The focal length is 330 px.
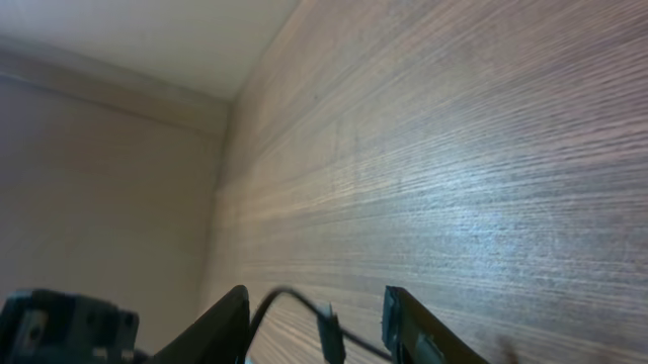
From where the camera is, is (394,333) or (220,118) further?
(220,118)

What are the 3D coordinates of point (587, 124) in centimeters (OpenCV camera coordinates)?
(12.8, -2.7, 15.6)

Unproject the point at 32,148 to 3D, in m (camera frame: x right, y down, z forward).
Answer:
(-0.664, -0.077, 0.750)

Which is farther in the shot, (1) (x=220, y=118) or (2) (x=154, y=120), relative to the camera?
(1) (x=220, y=118)

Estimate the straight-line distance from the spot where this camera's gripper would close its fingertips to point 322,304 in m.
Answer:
0.250

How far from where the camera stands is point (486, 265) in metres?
0.187

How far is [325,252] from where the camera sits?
341mm

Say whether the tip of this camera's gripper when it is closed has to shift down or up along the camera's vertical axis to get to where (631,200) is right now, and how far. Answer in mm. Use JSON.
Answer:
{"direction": "up", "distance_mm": 27}

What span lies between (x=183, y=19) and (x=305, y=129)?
405 mm

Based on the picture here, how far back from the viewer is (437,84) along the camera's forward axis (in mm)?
247

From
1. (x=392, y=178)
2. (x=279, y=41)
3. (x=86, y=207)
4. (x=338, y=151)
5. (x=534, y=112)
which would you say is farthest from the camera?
(x=86, y=207)

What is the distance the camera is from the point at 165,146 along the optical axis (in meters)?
0.864

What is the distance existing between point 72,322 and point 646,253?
0.892 feet

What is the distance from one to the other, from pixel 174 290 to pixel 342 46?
28.85 inches

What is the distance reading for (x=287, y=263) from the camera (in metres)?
0.417

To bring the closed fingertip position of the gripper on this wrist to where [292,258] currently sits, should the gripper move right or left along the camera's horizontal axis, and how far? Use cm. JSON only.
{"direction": "left", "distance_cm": 3.5}

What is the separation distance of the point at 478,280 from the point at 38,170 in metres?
0.932

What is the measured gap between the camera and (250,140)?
67.8 centimetres

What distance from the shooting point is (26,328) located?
15.3 centimetres

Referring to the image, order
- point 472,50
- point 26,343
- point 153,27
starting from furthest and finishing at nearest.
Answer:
point 153,27, point 472,50, point 26,343

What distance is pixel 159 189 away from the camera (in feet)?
2.773

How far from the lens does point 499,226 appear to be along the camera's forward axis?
0.184m

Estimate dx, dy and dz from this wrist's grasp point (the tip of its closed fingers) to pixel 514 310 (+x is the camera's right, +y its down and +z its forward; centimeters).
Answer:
(10.1, 3.3, 7.4)

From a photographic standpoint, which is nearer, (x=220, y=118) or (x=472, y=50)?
(x=472, y=50)

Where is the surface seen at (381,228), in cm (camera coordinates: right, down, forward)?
(5.0, 3.9, 27.3)

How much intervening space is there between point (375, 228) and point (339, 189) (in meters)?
0.073
